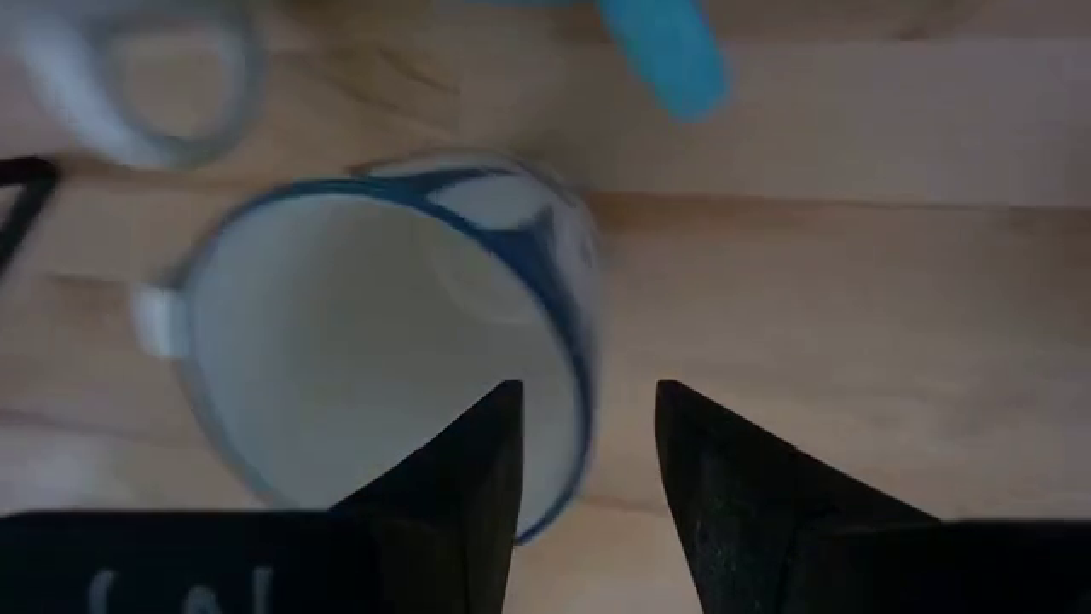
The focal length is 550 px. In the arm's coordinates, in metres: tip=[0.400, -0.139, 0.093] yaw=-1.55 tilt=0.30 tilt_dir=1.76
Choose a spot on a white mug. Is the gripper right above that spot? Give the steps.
White mug: at (70, 31)
Going straight down, the gripper lands at: (660, 261)
Gap right in the image ≈ -0.112 m
Gap up in the image ≈ 0.069 m
Image right, in the arm's axes = (cos(yaw), sin(yaw)) = (cos(-1.55), sin(-1.55)) = (0.021, -1.000)
Image up, in the arm's axes = (-sin(yaw), cos(yaw)) = (1.000, 0.021)
Move = gap right × image right + gap up × image up = -0.112 × (0.021, -1.000) + 0.069 × (1.000, 0.021) = (0.067, 0.113) m
New position = tip + move = (0.400, -0.139) + (0.067, 0.113) = (0.467, -0.026) m
Length of the move = √(0.067² + 0.113²) = 0.131 m
Lined up (within 0.02 m)? 0.131 ≥ 0.02, so no
